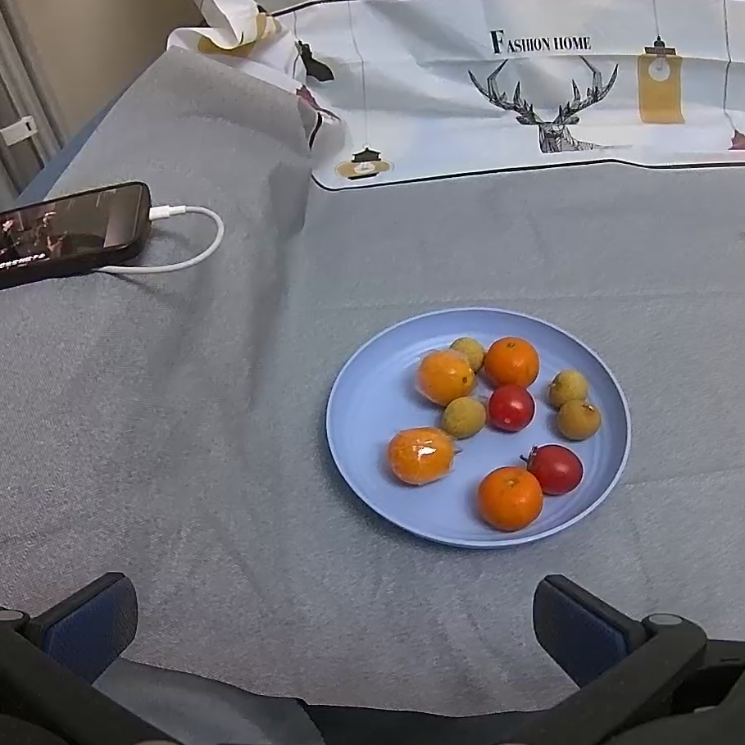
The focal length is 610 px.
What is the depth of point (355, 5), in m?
0.582
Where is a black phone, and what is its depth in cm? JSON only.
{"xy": [76, 233], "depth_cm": 32.6}
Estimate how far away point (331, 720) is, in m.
0.304
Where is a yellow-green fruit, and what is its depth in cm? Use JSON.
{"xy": [463, 419], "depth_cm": 38.7}
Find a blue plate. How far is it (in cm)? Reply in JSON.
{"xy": [377, 400], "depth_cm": 41.9}
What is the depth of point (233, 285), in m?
0.408
